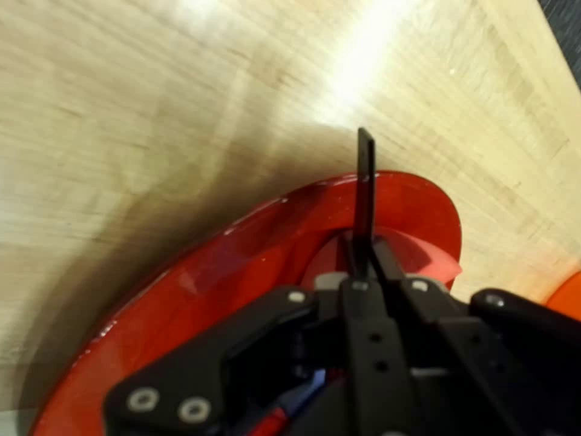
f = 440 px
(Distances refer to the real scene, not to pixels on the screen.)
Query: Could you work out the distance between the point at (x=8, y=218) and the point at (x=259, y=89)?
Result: 93 mm.
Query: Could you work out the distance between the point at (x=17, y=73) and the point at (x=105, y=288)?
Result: 87 mm.
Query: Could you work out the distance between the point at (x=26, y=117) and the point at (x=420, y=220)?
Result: 178 mm.
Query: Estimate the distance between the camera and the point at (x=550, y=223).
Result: 415 mm.
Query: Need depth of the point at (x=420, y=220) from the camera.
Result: 229 mm.
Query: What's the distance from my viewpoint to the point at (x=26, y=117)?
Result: 124 mm.
